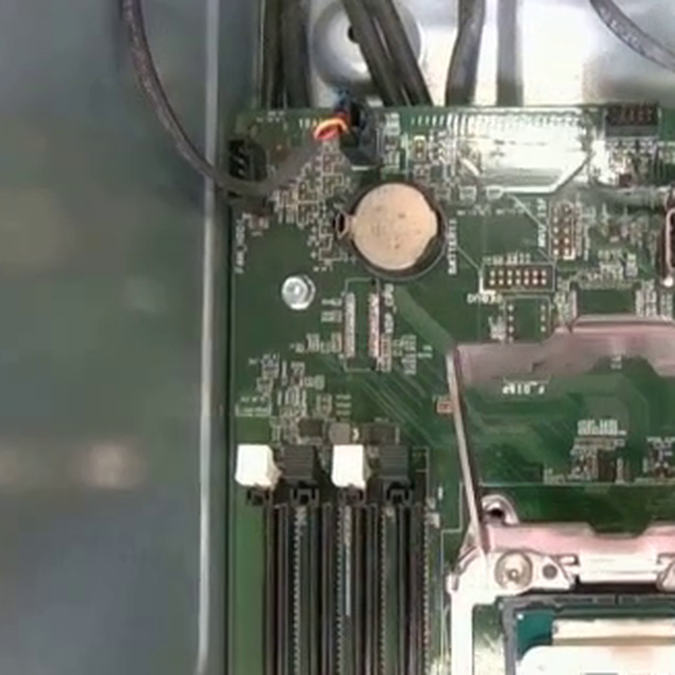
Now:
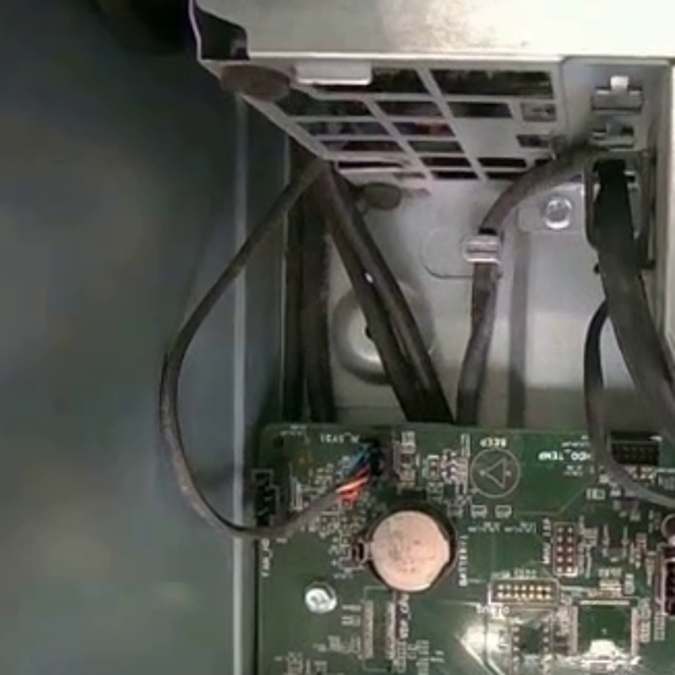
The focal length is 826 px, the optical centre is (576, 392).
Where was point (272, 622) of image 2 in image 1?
[245, 321]
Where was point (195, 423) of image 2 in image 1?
[162, 51]
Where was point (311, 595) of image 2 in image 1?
[288, 286]
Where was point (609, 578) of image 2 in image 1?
[610, 260]
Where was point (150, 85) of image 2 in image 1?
out of view
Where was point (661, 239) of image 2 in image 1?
out of view
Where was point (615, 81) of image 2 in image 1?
out of view
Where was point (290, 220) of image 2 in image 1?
out of view
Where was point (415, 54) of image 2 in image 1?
out of view
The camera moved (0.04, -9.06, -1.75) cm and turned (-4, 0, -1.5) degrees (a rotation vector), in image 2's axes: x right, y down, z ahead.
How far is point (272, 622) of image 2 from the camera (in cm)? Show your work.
Same point in image 1: (245, 321)
Lens distortion: small
With the camera's turn undone = (245, 321) rotated by (4, 0, 1.5) degrees = (245, 254)
Parallax in y = 254 - 622 = -368 px
Pixels from centre = 254 - 392 = -138 px
Depth = (focal length × move down - pixels from centre × move ahead) / parallax = (826 × (-9.06) - (-138) × (-1.75)) / (-368) = (-7483.56 - 241.5) / (-368) = -7725.06 / (-368) = 21.0 cm
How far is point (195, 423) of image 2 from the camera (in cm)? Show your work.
Same point in image 1: (162, 51)
Lens distortion: small
With the camera's turn undone = (162, 51) rotated by (4, 0, 1.5) degrees = (159, -30)
Parallax in y = -30 - 423 = -453 px
Pixels from centre = -30 - 392 = -422 px
Depth = (focal length × move down - pixels from centre × move ahead) / parallax = (826 × (-9.06) - (-422) × (-1.75)) / (-453) = (-7483.56 - 738.5) / (-453) = -8222.06 / (-453) = 18.2 cm
